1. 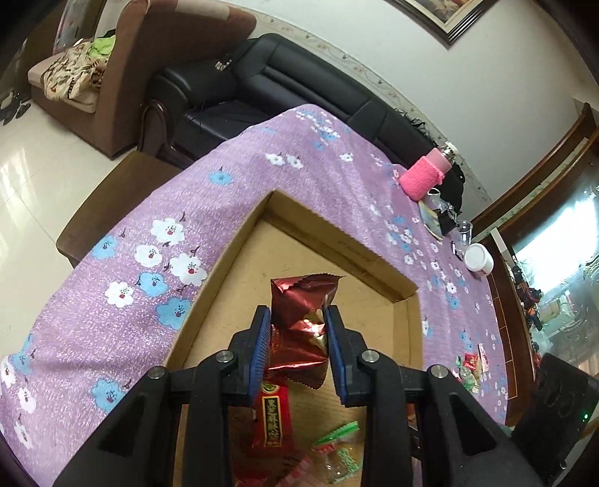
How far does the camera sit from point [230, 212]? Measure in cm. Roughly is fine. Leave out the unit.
19
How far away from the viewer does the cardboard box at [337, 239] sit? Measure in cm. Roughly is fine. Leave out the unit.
22
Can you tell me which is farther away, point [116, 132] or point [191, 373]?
point [116, 132]
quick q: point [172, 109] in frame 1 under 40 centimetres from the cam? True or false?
False
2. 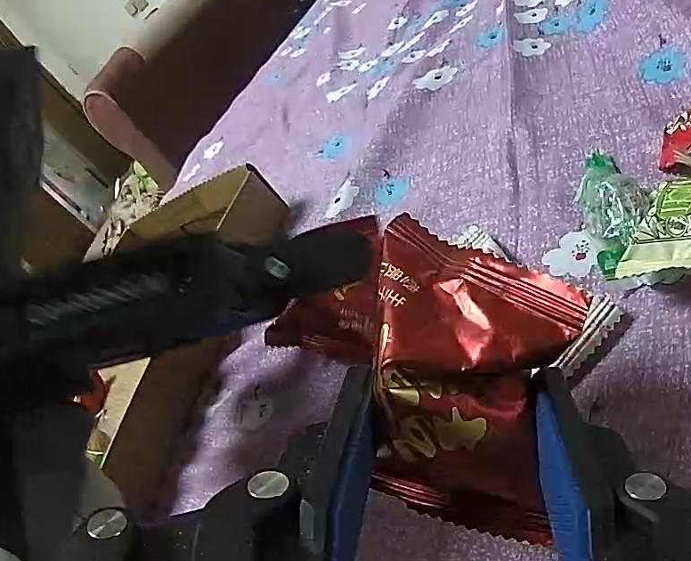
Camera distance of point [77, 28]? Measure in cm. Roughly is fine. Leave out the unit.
262
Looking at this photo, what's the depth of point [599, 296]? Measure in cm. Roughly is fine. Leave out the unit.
16
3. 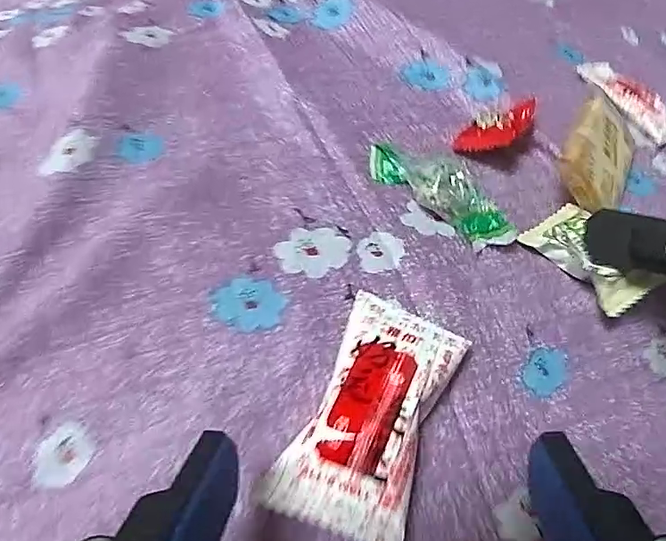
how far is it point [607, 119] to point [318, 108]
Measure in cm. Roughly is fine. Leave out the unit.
14
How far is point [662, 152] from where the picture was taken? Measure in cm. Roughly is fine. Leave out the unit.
27
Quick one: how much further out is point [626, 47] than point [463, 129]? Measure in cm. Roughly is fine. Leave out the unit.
10
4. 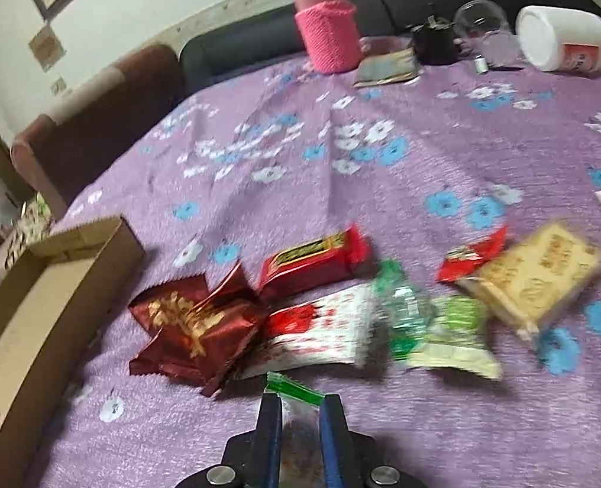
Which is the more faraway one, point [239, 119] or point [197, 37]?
point [197, 37]
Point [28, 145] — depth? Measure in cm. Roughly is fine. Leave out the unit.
102
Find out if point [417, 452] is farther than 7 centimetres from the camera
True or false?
True
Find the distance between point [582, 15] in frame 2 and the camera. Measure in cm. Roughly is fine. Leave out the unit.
25
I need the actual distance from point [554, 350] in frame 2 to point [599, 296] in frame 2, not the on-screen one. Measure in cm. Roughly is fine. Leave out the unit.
6
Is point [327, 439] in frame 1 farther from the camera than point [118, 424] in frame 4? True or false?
False
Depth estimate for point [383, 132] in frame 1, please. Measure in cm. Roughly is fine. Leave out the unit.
121
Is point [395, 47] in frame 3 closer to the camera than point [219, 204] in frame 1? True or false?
False
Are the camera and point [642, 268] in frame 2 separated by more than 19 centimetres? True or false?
False
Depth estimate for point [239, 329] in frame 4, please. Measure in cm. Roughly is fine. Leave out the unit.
15
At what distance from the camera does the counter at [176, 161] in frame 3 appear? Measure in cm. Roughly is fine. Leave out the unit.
21
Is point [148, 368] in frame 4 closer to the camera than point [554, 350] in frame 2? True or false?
False
